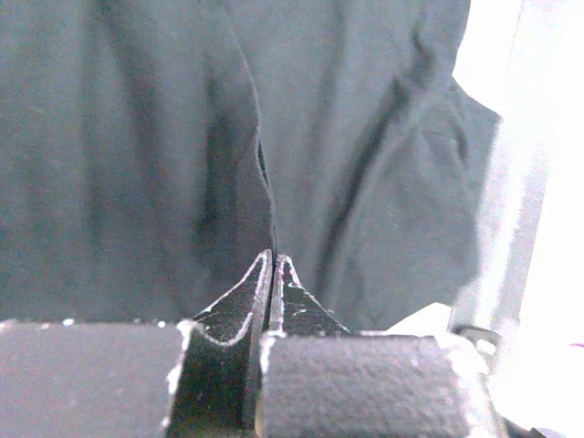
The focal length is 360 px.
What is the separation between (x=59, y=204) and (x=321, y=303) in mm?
188

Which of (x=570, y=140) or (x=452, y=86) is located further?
(x=570, y=140)

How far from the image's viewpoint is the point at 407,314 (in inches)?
12.69

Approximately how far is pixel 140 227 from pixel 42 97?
8.5 centimetres

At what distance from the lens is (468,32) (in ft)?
1.087

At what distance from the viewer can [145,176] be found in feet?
0.691

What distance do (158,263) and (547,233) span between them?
16.99 inches

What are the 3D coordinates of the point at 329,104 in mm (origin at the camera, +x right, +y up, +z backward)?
(29, 87, -267)

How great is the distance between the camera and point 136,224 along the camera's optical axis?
0.212 m

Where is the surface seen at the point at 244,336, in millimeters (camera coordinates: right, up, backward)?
(-9, -22, -68)

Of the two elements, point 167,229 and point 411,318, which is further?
point 411,318

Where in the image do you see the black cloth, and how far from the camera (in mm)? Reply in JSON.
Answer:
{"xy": [138, 138], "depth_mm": 207}

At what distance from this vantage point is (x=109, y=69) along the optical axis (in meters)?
0.198

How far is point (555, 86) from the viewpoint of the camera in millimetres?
395

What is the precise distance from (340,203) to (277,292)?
0.186m

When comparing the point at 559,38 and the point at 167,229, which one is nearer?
the point at 167,229

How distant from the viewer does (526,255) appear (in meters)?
0.398

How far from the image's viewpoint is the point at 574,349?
18.64 inches
